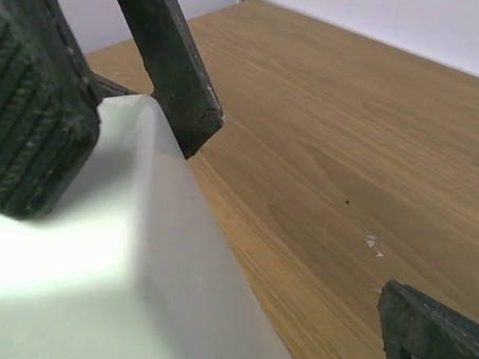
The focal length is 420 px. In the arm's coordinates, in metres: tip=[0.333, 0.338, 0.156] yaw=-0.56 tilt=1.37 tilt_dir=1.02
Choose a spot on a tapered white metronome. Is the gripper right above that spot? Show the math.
Tapered white metronome: pixel (107, 315)
Where the gripper would land: (206, 311)
Offset right in the picture ≈ -0.008 m
Offset up in the picture ≈ -0.029 m
Picture right, in the arm's axes = (cos(yaw), sin(yaw)) = (cos(-0.56), sin(-0.56)) = (0.847, -0.531)
Picture up, in the arm's axes = (-sin(yaw), cos(yaw)) = (0.531, 0.847)
Move = offset right × picture right + offset up × picture up = -0.008 × (0.847, -0.531) + (-0.029) × (0.531, 0.847) = (-0.022, -0.020) m
Target = tip + move = (0.333, 0.338) + (-0.022, -0.020) = (0.311, 0.318) m
Distance to move = √((-0.022)² + (-0.020)²) = 0.030 m
Lined up (within 0.02 m)? 0.030 ≥ 0.02, so no
